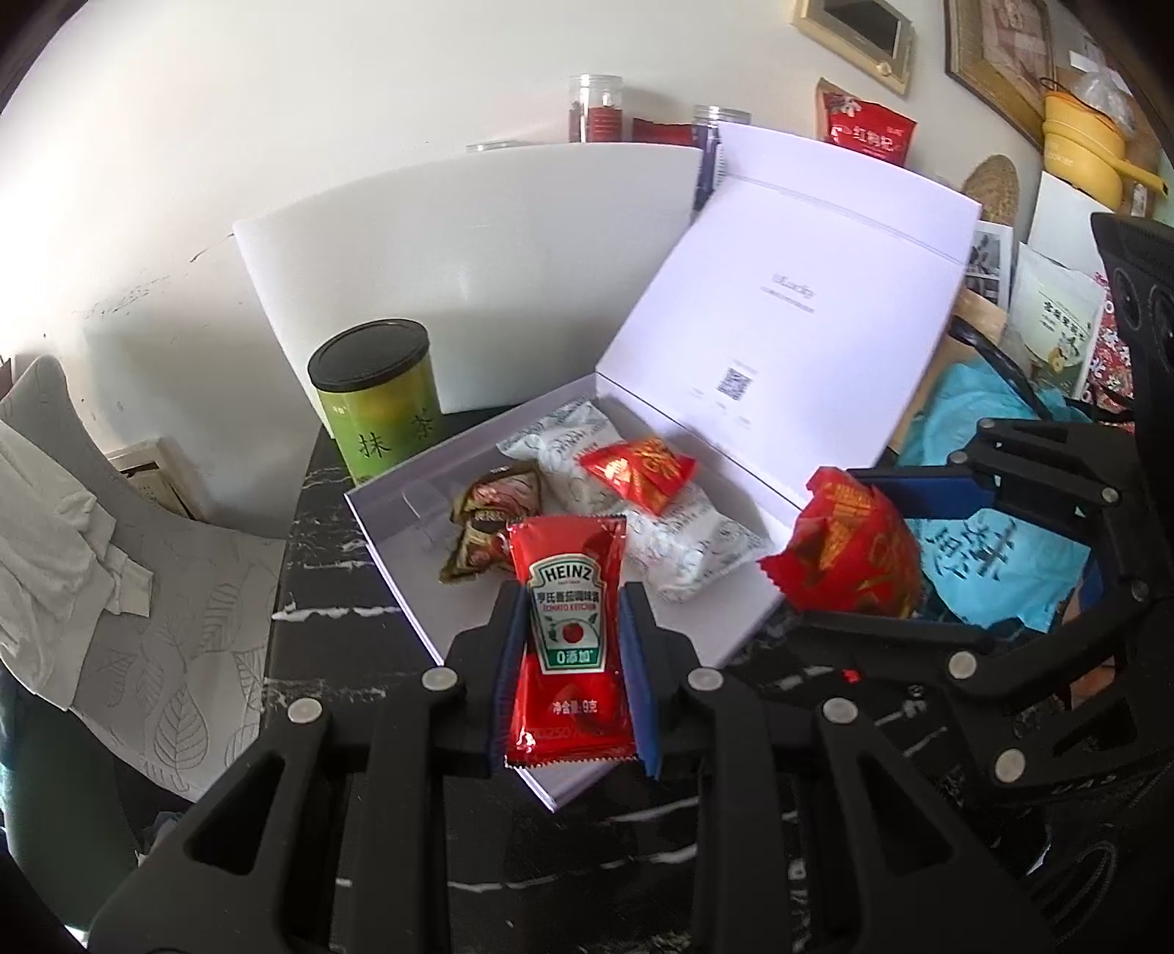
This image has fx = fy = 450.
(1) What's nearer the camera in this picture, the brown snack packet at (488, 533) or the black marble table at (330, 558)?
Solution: brown snack packet
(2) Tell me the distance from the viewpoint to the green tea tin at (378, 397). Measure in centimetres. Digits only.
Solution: 25.7
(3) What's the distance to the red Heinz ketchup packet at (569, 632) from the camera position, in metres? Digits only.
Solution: 0.116
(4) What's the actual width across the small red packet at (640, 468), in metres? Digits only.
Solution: 0.060
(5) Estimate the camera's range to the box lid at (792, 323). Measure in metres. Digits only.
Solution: 0.279
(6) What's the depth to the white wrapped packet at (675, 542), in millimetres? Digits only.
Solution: 263
